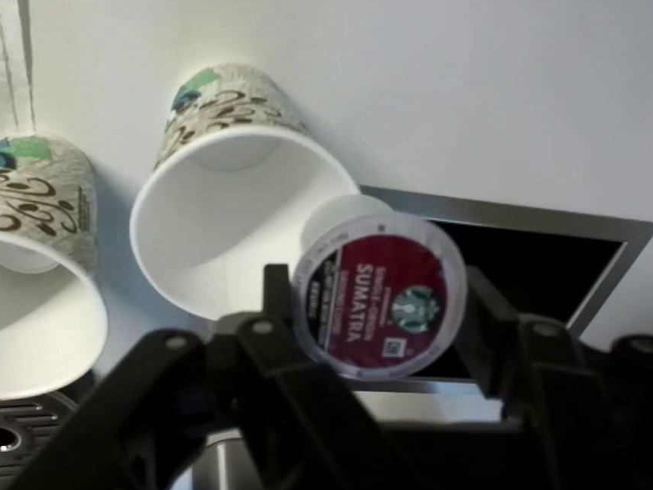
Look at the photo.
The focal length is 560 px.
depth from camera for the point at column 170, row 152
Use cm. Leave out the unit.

19.3

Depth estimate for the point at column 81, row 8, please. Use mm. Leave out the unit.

249

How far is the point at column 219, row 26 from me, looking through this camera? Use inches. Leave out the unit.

10.6

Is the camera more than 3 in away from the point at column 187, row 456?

yes

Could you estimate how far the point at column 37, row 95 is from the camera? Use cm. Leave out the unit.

26.7

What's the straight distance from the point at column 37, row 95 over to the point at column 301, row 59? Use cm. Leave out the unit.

13.6

